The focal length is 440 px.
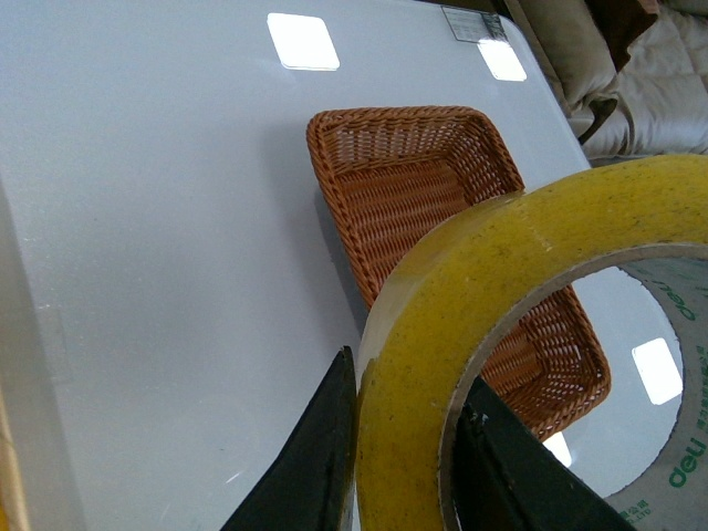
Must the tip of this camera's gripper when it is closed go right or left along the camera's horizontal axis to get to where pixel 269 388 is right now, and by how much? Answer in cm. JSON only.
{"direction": "left", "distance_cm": 7.8}

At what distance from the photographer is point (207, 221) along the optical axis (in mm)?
396

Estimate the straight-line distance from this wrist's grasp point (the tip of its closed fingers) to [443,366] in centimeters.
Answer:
2.7

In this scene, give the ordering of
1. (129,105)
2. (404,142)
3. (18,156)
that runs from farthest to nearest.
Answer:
(404,142)
(129,105)
(18,156)

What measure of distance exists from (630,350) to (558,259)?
1.965ft

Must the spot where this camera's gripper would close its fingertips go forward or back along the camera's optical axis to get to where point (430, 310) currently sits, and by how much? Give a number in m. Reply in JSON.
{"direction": "back", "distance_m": 0.026}

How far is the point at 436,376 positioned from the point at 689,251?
0.050 m

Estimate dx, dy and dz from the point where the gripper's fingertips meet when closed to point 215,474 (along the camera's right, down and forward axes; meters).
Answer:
(-0.110, 0.128, 0.220)

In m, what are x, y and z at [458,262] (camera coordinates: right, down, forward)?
(0.018, -0.001, 0.076)

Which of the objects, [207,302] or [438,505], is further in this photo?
[207,302]

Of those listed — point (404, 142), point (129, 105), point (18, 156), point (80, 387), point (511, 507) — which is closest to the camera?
point (511, 507)

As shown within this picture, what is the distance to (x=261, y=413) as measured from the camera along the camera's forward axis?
0.353 meters

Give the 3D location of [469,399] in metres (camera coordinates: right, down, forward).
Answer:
(0.021, 0.023, 0.080)

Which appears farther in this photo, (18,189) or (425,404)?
(18,189)

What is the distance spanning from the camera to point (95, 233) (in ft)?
1.147

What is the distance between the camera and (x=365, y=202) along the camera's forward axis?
1.528ft

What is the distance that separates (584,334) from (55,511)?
47.6 centimetres

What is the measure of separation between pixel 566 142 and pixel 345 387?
0.751m

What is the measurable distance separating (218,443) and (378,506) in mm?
289

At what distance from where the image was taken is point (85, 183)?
36.1cm

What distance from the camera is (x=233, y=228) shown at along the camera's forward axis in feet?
1.325

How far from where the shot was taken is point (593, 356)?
455 millimetres

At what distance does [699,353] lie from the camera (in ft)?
0.387

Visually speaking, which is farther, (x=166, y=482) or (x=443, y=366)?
(x=166, y=482)

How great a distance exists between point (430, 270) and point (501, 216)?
0.050 ft

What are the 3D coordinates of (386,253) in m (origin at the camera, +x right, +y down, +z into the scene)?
(0.034, -0.017, 0.453)

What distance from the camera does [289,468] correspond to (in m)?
0.065
